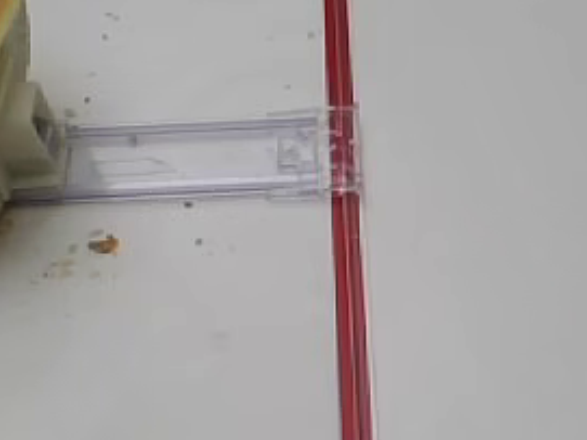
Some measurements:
Guess how far the point at 585,100 is from the lens.
It's roughly 41.4 cm from the lens.
distance from camera to the point at 42,152?
Somewhere near 38.6 cm.
Is the point at 271,105 nearer the camera than the point at 455,428, or is it the reverse?
The closer one is the point at 455,428.
What distance separates the point at 18,5 from the camera?
About 35.1 cm from the camera.
Tell me the distance between the camera and the point at 549,202.
It's 39.1 cm away.
Report the depth value at the point at 403,274.
Depth: 38.0 cm.
